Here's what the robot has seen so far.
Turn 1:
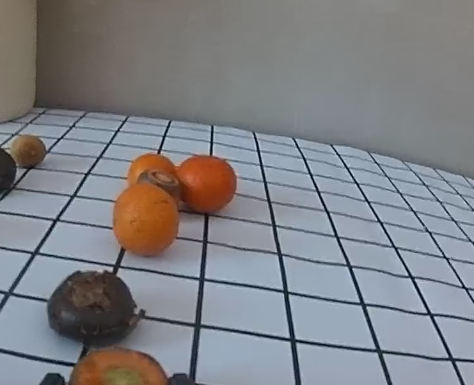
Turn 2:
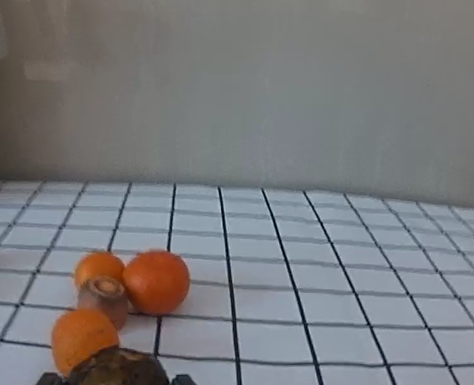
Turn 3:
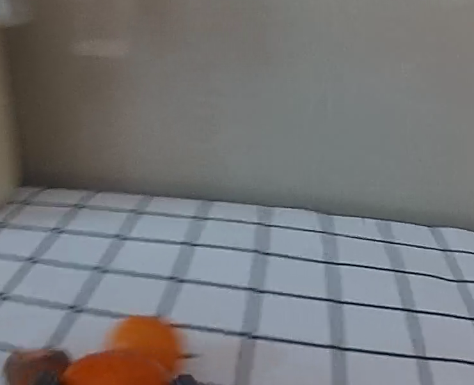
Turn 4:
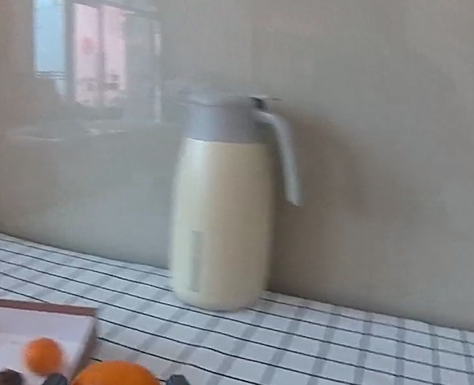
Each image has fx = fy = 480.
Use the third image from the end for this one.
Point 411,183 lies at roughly 557 mm from the camera.
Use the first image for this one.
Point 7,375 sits 165 mm from the camera.
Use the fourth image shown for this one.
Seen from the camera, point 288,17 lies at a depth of 633 mm.
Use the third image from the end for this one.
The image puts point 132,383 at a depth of 118 mm.
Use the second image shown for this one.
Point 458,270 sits 405 mm from the camera.
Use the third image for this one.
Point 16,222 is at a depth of 325 mm.
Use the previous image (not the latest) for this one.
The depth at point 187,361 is 212 mm.
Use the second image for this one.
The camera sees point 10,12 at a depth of 446 mm.
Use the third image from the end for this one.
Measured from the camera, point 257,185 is 540 mm away.
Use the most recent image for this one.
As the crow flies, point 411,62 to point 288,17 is 176 mm.
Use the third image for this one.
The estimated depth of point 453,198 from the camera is 373 mm.
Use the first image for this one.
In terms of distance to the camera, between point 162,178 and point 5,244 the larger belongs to point 162,178.
